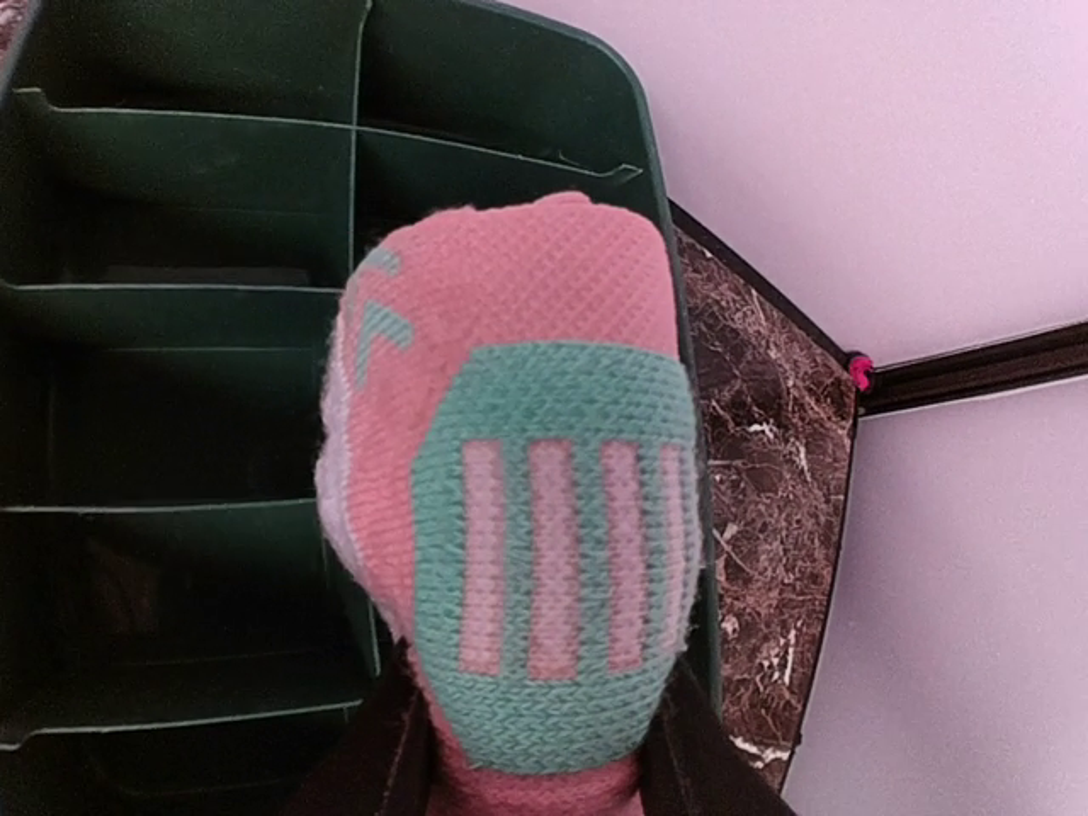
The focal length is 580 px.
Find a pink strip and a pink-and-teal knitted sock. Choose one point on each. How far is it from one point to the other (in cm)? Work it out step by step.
Pink strip: pixel (553, 629), depth ≈ 5.5 cm
Pink-and-teal knitted sock: pixel (507, 463), depth ≈ 5.8 cm
Offset in the image plane ≈ 1.7 cm
Depth offset = 5.8 - 5.5 = 0.3 cm
Distance = √(offset in the image plane² + depth offset²) = √(1.7² + 0.3²) = 1.7 cm
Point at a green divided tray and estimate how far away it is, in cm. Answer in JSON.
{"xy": [209, 157], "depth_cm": 16.7}
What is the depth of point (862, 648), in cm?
39.3
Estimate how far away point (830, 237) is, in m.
0.35
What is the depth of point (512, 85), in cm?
22.0
